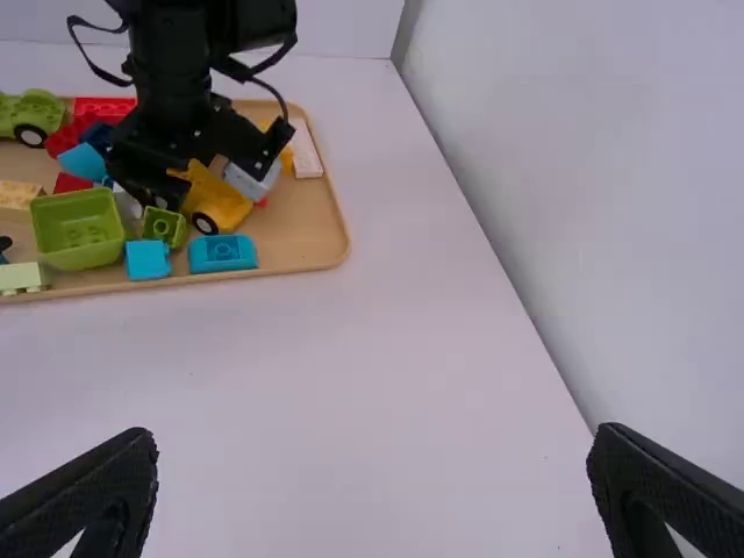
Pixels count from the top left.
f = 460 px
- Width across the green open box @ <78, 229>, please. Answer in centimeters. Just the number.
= 7.1
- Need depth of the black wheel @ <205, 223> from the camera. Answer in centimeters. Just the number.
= 44.8
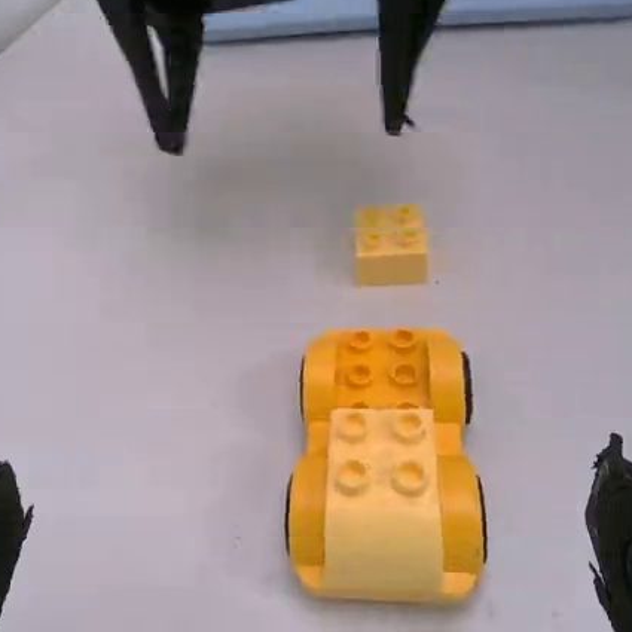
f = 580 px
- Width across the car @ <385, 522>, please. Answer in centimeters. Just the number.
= 5.5
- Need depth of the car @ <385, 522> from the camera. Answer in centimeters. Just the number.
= 16.0
